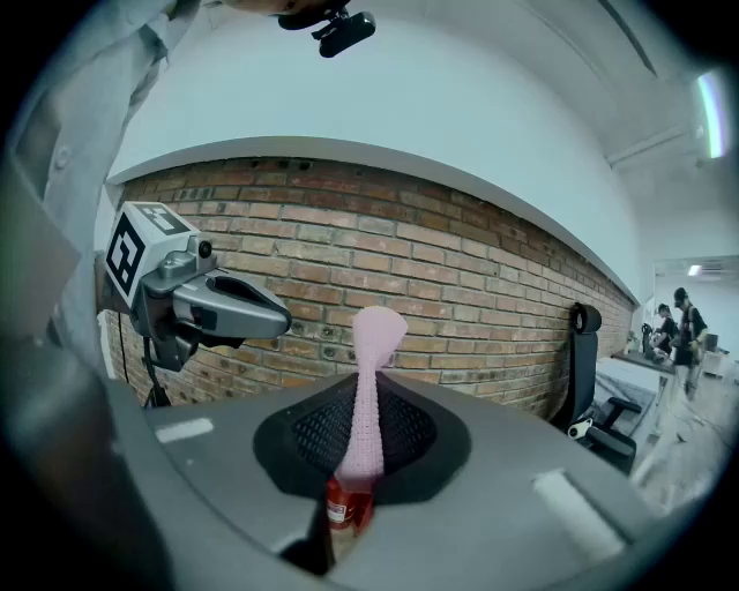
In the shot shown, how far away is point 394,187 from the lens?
0.54 metres

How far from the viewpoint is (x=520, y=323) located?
0.61m

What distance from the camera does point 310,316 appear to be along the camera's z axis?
0.52 meters

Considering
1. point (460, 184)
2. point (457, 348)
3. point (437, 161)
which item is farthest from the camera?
point (457, 348)

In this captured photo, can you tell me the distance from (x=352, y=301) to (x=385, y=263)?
0.16 m

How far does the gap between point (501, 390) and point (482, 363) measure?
222 mm

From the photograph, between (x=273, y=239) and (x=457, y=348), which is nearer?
(x=273, y=239)

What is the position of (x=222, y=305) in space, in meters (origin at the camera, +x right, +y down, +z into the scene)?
(-0.116, 0.012, 0.114)

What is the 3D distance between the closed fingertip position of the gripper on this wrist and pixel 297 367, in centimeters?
50.5

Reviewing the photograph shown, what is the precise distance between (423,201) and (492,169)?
0.26 metres

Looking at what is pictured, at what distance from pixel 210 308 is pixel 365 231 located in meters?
0.48

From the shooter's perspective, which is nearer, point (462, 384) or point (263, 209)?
point (263, 209)

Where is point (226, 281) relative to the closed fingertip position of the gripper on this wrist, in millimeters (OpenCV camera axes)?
(-143, -62, 48)

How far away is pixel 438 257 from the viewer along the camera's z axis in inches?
22.07

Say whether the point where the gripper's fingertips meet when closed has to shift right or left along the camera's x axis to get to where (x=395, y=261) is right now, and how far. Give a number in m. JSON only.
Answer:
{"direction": "right", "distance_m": 0.091}

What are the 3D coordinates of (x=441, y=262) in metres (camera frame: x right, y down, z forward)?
(0.247, -0.092, 0.562)

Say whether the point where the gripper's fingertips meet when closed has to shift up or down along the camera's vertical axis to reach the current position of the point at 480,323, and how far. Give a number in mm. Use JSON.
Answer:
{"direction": "down", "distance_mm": 75}

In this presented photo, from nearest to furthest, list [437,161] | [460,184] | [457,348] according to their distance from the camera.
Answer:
1. [437,161]
2. [460,184]
3. [457,348]

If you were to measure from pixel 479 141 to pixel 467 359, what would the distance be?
2.521 ft

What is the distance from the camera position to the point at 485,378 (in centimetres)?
59.1

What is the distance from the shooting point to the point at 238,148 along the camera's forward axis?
1.246 ft

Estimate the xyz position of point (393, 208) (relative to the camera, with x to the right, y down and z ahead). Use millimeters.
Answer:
(80, -269, 541)

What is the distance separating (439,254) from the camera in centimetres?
56.1

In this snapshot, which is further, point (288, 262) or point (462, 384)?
point (462, 384)

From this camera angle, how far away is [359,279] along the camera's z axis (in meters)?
0.53

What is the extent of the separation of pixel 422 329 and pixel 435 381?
21.1cm

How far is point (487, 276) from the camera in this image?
1.921ft
